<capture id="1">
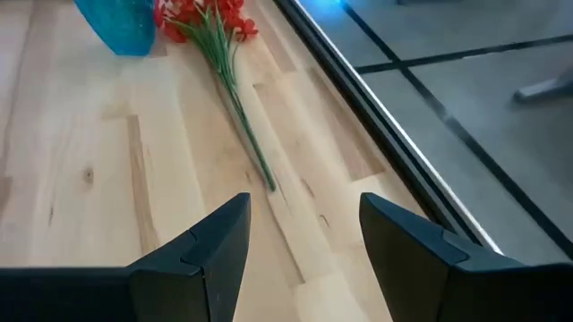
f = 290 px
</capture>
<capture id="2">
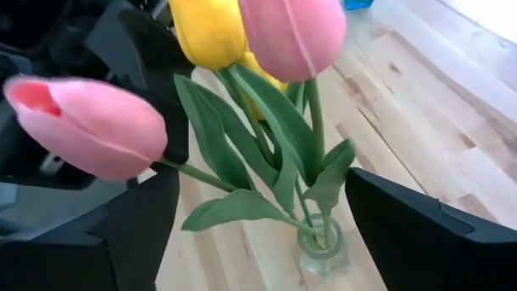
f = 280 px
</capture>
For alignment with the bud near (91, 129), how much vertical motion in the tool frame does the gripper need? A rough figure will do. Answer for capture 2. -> Up 3 centimeters
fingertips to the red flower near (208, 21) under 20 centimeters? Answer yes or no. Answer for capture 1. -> No
